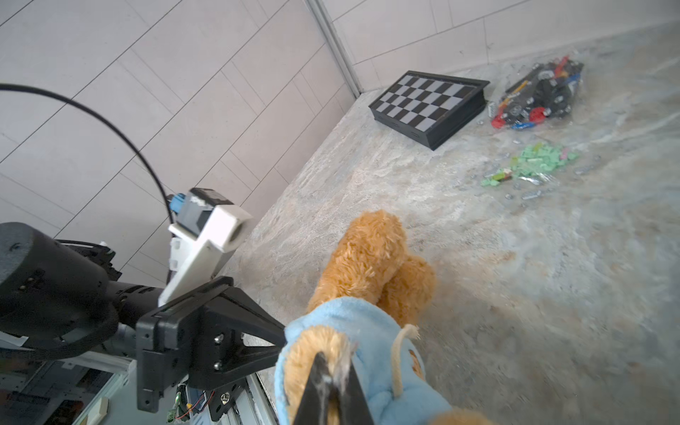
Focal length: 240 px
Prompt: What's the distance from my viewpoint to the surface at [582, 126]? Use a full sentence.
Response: The surface at [582, 126] lies at roughly 31.0 centimetres from the camera.

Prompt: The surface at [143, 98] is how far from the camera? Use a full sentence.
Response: The distance between the camera and the surface at [143, 98] comes out to 54.1 centimetres.

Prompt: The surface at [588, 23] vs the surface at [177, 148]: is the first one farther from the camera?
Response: no

